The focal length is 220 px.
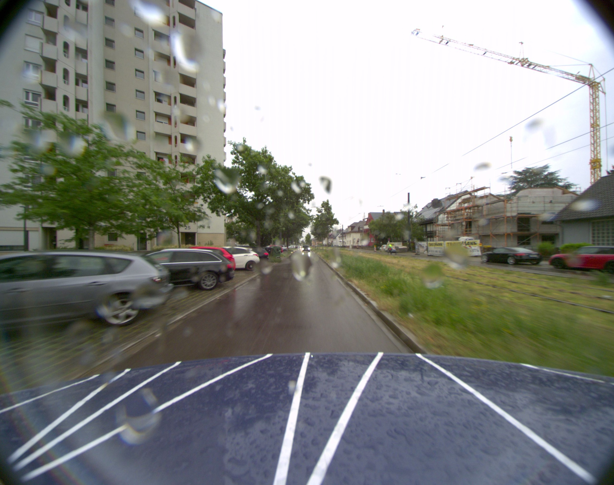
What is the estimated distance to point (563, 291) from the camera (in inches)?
295

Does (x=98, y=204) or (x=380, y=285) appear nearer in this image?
(x=380, y=285)

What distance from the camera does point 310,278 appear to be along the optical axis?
1045 cm

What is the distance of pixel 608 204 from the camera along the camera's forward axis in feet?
59.0

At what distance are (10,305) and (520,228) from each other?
45675 millimetres

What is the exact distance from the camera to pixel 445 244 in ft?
83.1

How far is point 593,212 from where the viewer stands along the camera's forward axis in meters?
18.4

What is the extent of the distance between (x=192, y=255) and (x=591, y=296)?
42.3ft

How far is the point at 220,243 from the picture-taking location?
32.8m

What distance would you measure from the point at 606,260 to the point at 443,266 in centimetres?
712

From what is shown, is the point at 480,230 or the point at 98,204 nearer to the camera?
the point at 98,204

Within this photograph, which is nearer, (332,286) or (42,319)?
(42,319)

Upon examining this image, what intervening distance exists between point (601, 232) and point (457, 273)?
1838 cm

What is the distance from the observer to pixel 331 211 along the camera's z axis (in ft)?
97.1

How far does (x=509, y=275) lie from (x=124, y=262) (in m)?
15.3

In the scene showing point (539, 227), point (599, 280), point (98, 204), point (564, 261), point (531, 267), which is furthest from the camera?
point (539, 227)

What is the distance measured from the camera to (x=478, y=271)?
1266 centimetres

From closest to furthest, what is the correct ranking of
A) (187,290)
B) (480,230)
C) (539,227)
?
(187,290) < (539,227) < (480,230)

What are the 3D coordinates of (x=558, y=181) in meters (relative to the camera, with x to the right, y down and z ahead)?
(56.21, -14.33, 48.46)

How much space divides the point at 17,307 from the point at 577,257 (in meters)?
21.7

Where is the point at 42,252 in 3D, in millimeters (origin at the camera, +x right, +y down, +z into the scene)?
(-23821, 677, 19353)

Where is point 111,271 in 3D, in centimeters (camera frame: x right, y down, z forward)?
(-390, 53, 428)

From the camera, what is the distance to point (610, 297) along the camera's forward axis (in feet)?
21.2
